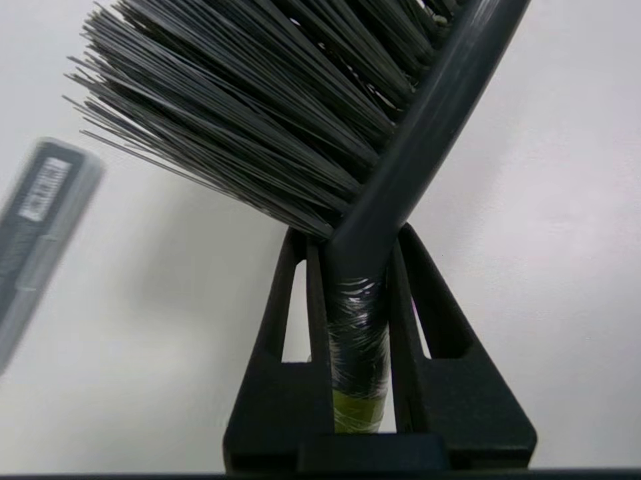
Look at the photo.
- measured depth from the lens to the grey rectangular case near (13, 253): 22.5 cm
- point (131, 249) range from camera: 23.3 cm
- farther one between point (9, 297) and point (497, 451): point (9, 297)
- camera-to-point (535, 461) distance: 18.5 cm
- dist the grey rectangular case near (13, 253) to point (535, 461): 27.4 cm
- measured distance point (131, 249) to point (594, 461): 24.4 cm
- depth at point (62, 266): 23.7 cm
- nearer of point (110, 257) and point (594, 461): point (594, 461)
